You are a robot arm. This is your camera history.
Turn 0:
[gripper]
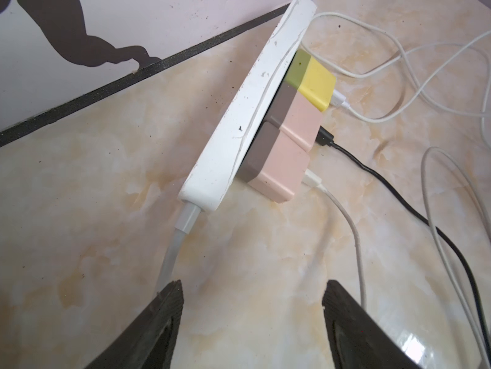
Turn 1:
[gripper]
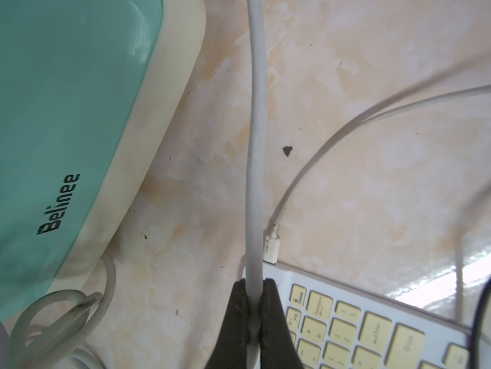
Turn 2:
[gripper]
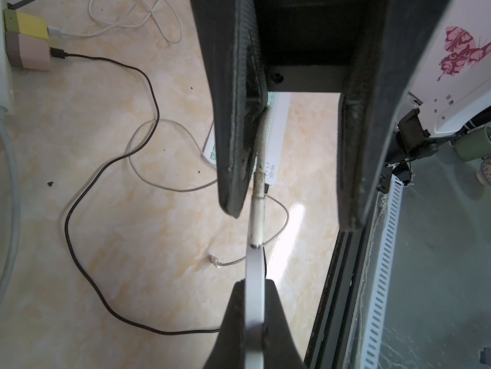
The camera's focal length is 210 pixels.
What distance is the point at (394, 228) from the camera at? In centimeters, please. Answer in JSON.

{"estimate_cm": 47.0}

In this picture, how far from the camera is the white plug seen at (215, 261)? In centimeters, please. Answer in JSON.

{"estimate_cm": 33.5}

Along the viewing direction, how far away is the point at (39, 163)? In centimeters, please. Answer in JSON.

{"estimate_cm": 30.2}

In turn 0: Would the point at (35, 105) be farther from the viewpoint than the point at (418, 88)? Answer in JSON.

{"estimate": false}

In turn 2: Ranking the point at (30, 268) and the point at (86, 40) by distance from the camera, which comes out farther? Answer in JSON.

{"estimate": "point at (86, 40)"}

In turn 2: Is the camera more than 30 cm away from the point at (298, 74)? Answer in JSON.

{"estimate": false}

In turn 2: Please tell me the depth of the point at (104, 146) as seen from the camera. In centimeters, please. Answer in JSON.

{"estimate_cm": 33.6}

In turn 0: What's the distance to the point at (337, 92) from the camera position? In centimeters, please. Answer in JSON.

{"estimate_cm": 19.9}

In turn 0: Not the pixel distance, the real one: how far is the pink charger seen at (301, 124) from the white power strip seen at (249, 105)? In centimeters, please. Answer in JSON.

{"estimate_cm": 4.6}

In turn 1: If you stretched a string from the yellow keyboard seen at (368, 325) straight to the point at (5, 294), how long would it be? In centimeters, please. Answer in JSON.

{"estimate_cm": 23.3}

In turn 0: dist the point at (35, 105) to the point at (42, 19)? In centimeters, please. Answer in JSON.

{"estimate_cm": 6.7}

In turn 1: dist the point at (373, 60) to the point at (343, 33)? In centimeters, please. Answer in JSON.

{"estimate_cm": 2.3}

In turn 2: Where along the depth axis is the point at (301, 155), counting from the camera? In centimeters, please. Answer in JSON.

{"estimate_cm": 45.4}

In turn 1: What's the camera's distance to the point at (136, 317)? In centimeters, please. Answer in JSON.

{"estimate_cm": 19.7}

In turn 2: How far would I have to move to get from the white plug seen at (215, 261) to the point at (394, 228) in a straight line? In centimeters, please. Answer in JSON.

{"estimate_cm": 41.5}

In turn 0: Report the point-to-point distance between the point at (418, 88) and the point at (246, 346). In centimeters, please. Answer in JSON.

{"estimate_cm": 28.7}

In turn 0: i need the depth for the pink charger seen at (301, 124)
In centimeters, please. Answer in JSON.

{"estimate_cm": 16.2}

